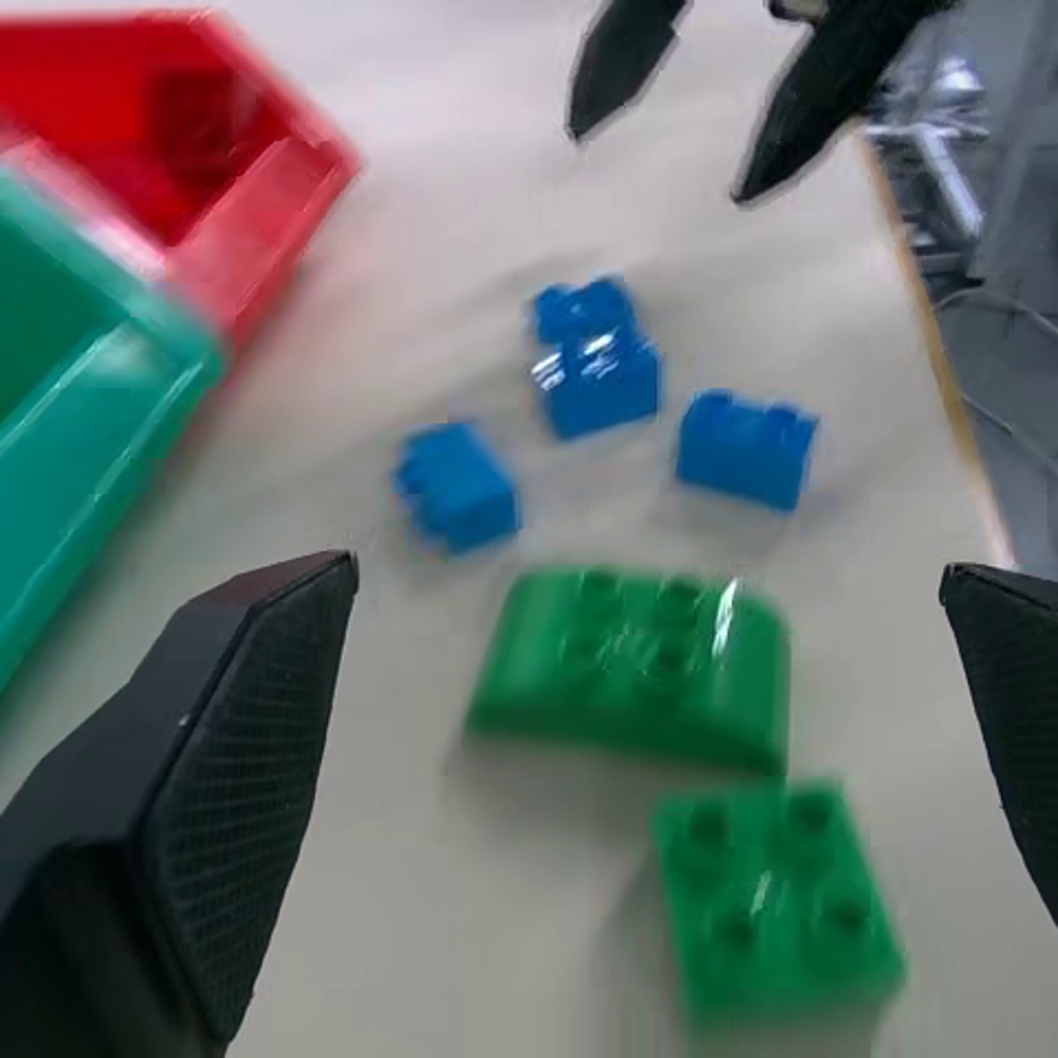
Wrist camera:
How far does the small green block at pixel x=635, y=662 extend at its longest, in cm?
The real-world length of the small green block at pixel x=635, y=662 comes to approximately 6.1 centimetres.
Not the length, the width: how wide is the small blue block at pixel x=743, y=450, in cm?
Side to side, the width of the small blue block at pixel x=743, y=450 is about 3.3 centimetres.
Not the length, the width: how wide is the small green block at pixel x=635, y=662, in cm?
A grasp on the small green block at pixel x=635, y=662 requires a jaw opening of about 3.5 centimetres.
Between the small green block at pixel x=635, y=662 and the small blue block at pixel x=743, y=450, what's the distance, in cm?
The direct distance between the small green block at pixel x=635, y=662 and the small blue block at pixel x=743, y=450 works out to 7.4 centimetres.
